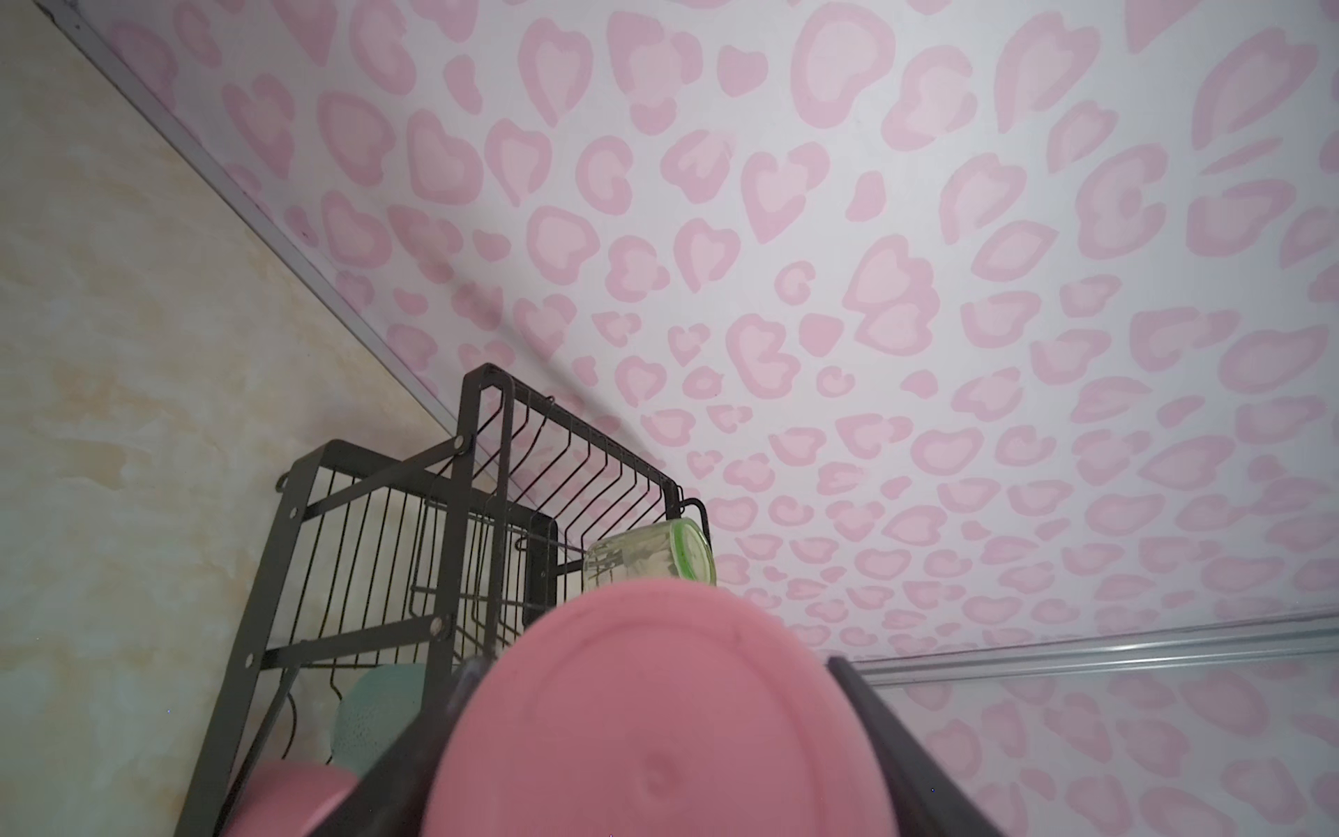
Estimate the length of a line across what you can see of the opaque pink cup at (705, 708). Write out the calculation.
Actual size ≈ 5.7 cm
Edges: (466, 708), (850, 708)
Apparent size = 850 - 466 = 384 px
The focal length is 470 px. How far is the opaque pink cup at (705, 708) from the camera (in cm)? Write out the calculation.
Distance from the camera = focal length · actual size / apparent size = 470 · 5.7 / 384 = 7.0 cm
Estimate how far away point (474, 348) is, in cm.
53.9
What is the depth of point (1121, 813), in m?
0.56
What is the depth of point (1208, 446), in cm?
48.0
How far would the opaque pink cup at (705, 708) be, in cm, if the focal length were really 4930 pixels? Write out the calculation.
Distance from the camera = focal length · actual size / apparent size = 4930 · 5.7 / 384 = 73.2 cm
